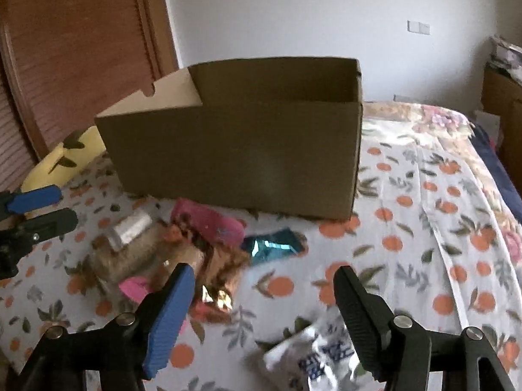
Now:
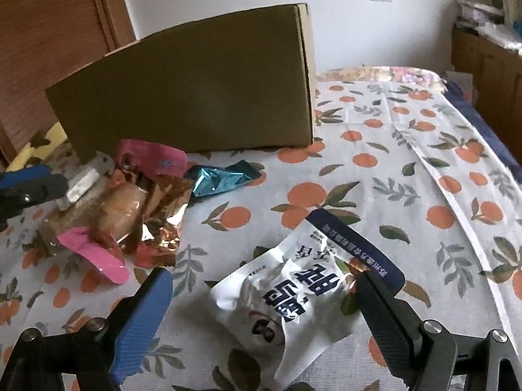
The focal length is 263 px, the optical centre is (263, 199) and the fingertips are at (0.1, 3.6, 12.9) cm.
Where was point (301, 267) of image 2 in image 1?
[327, 342]
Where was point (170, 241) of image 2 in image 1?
[224, 302]
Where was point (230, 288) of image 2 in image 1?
[275, 356]
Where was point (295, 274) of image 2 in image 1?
[321, 348]
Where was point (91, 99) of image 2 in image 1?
[145, 142]
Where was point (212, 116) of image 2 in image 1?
[264, 182]
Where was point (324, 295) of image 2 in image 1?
[340, 362]
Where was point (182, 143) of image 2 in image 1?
[233, 200]
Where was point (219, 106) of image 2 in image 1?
[274, 178]
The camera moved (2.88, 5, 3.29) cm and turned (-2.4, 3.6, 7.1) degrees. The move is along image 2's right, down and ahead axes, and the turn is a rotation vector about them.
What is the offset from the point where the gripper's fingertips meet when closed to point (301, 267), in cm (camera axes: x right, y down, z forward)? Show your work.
Match in image 1: (327, 342)
Lens distortion: too large to triangulate
Depth ≈ 12.5 cm
Right of the camera = (x − centre x) × depth ÷ focal length = (301 − 263) × 12.5 ÷ 263 = 1.8 cm
Down from the camera = (y − centre y) × depth ÷ focal length = (267 − 199) × 12.5 ÷ 263 = 3.2 cm
From the fingertips = (right, down, depth) − fingertips = (1.8, 3.2, 12.5) − (0.1, 3.6, 12.9) = (1.7, -0.4, -0.4) cm
Would the fingertips close on that exact spot? yes
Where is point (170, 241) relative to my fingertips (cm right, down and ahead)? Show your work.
Match in image 1: (224, 302)
Lens distortion: too large to triangulate
Depth ≈ 16.4 cm
Right of the camera ≈ -6.1 cm
Down from the camera ≈ 2.7 cm
From the fingertips = (right, down, depth) − fingertips = (-6.1, 2.7, 16.4) − (0.1, 3.6, 12.9) = (-6.2, -0.9, 3.5) cm
Would the fingertips close on that exact spot? no
